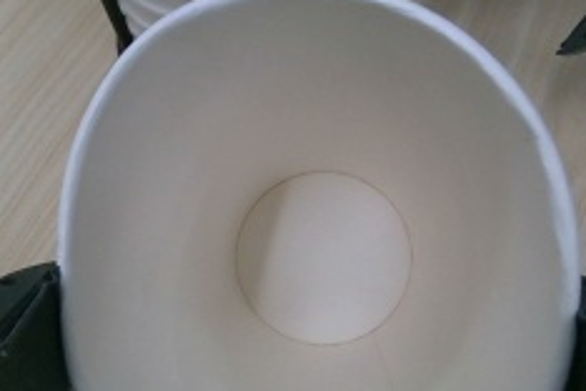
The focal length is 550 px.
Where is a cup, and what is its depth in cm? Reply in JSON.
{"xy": [316, 266], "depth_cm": 12.3}
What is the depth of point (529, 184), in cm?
7.8
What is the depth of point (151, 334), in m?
0.097
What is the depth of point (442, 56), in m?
0.080
